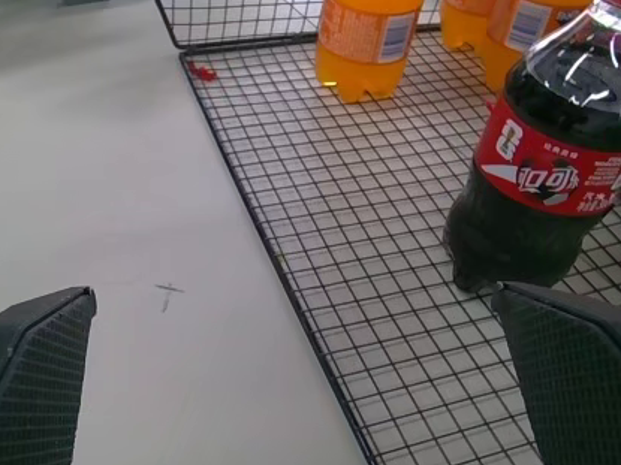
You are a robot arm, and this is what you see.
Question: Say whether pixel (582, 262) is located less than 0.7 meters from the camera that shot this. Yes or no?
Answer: Yes

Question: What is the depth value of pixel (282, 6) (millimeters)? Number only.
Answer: 517

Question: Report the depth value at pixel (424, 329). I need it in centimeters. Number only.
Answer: 28.8

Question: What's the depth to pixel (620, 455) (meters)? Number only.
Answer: 0.072

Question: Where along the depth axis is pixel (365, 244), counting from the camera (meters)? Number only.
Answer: 0.326

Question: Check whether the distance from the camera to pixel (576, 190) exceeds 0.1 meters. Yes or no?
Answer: Yes

